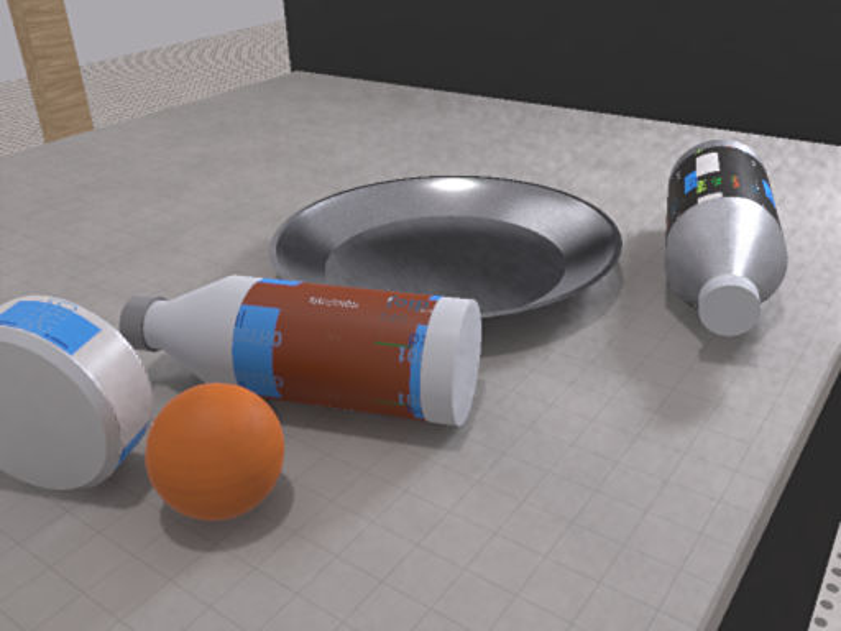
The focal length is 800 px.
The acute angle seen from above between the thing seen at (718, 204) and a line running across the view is 74 deg.
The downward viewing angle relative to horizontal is 29 deg.
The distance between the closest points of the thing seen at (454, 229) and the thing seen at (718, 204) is 2.6 centimeters.
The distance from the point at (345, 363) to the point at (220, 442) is 7.8 centimeters.
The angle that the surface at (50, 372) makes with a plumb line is 1 deg.
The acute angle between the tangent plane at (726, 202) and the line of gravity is 85 deg.
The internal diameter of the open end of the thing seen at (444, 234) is 22.2 centimeters.
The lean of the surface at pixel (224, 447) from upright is 38 deg.
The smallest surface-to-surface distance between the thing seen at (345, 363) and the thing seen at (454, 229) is 1.2 centimeters.
